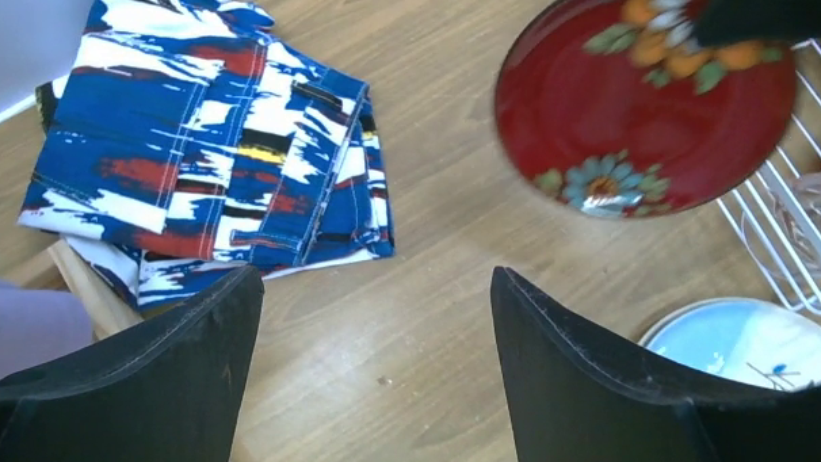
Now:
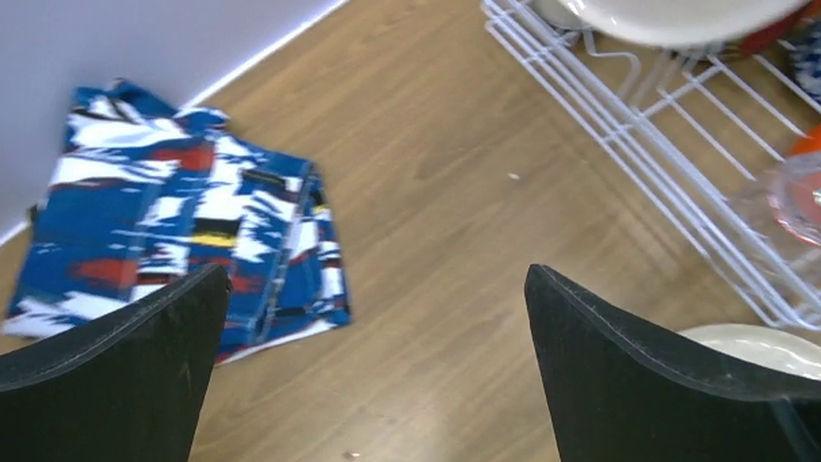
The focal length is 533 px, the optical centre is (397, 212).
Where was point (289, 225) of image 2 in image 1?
[338, 148]
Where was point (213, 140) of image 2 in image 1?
[265, 45]
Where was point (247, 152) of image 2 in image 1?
[300, 64]
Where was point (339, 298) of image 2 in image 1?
[384, 230]
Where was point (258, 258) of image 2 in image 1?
[306, 179]
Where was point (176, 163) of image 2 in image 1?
[221, 64]
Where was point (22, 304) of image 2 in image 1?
[44, 196]
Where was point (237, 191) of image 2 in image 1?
[288, 105]
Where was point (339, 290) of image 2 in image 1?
[384, 222]
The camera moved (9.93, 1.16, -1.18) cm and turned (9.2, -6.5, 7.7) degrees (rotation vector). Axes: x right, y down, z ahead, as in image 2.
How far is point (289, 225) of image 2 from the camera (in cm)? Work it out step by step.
Same point in image 1: (338, 148)
Lens distortion: small
Corrected for the turn = (338, 148) rotated by (-9.2, 6.5, -7.7) degrees = (397, 238)
Shift in x = 397 - 289 = 108 px
Pixels from centre = 397 - 397 = 0 px
Depth = (focal length * move right - pixels from centre * move ahead) / shift = (533 * 9.93 - 0 * (-1.18)) / 108 = (5292.69 - 0) / 108 = 5292.69 / 108 = 49.0 cm
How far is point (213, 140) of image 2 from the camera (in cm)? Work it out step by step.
Same point in image 1: (265, 45)
Lens distortion: small
Corrected for the turn = (265, 45) rotated by (-9.2, 6.5, -7.7) degrees = (317, 152)
Shift in x = 317 - 213 = 104 px
Pixels from centre = 317 - 397 = -80 px
Depth = (focal length * move right - pixels from centre * move ahead) / shift = (533 * 9.93 - (-80) * (-1.18)) / 104 = (5292.69 - 94.4) / 104 = 5198.29 / 104 = 50.0 cm
